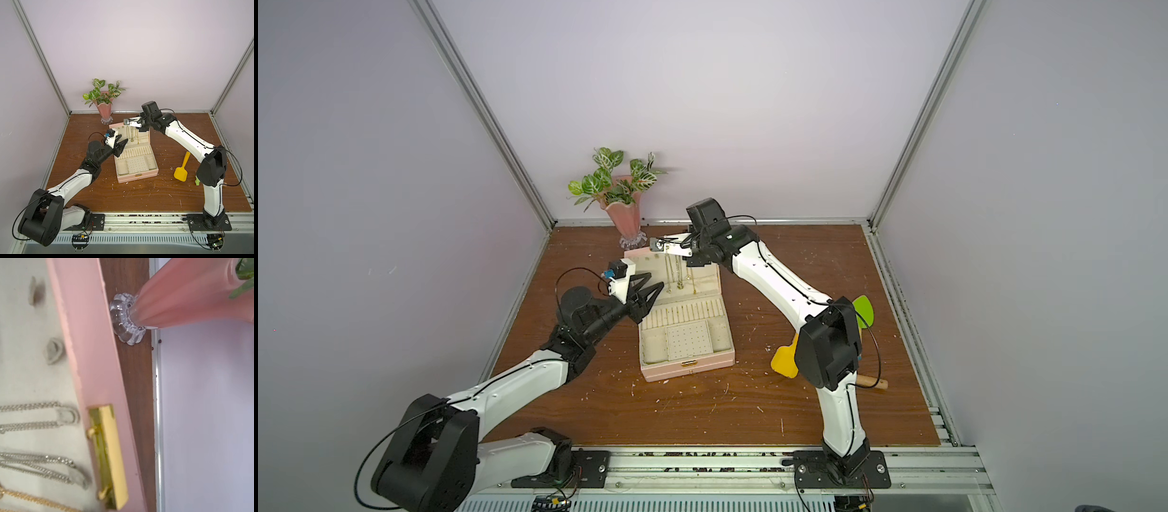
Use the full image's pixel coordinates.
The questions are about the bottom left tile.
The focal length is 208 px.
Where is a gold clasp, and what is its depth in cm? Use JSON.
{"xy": [108, 456], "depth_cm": 7.3}
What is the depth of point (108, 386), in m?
0.081
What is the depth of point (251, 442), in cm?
32.7
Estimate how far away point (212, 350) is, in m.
0.361
